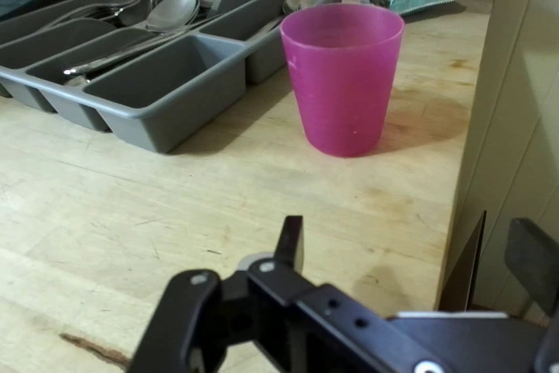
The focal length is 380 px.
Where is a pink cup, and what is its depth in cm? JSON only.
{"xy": [342, 87], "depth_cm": 22.5}
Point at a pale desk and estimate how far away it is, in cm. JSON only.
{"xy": [153, 207], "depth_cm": 23.9}
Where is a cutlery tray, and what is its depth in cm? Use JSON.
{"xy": [200, 111], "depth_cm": 28.8}
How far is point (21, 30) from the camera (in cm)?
37.4
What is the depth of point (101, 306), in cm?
18.9
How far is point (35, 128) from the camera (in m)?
0.307
